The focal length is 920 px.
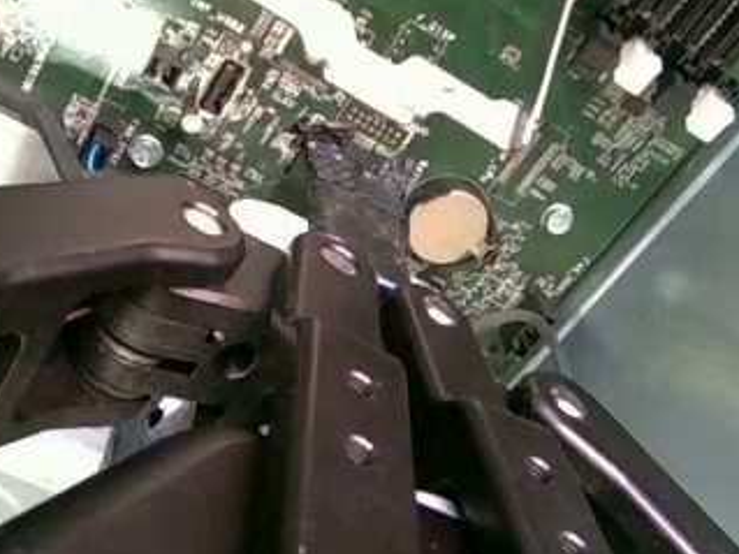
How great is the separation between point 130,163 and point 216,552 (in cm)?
15.6

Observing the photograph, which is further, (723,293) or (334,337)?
(723,293)

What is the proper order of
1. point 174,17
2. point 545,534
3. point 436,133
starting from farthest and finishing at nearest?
1. point 436,133
2. point 174,17
3. point 545,534

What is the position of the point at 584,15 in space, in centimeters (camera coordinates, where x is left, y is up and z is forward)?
(-4.6, 5.7, 20.5)

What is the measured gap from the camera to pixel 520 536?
8.5 cm

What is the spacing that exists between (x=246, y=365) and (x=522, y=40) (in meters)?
0.12

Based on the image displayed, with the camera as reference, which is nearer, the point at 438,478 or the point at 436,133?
the point at 438,478

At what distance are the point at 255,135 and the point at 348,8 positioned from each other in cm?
3.6

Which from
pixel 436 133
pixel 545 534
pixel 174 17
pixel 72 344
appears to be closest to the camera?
pixel 545 534

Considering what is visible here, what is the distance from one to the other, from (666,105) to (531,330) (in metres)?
0.07

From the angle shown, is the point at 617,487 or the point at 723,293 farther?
the point at 723,293

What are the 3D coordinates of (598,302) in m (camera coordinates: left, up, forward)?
(-0.056, -0.006, 0.236)

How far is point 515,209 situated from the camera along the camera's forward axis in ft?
0.75

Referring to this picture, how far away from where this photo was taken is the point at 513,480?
3.65 inches

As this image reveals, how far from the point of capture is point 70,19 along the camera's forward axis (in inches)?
7.65

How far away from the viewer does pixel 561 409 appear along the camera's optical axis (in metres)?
0.12

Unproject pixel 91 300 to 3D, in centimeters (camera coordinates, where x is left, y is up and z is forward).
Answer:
(3.3, -0.3, 10.6)

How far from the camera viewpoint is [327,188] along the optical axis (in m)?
0.15

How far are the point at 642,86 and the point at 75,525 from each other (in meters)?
0.16

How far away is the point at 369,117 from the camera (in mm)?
214

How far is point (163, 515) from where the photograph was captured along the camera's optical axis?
7.2 cm

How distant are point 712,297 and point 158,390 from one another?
135 millimetres

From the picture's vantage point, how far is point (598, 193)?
23.0 centimetres
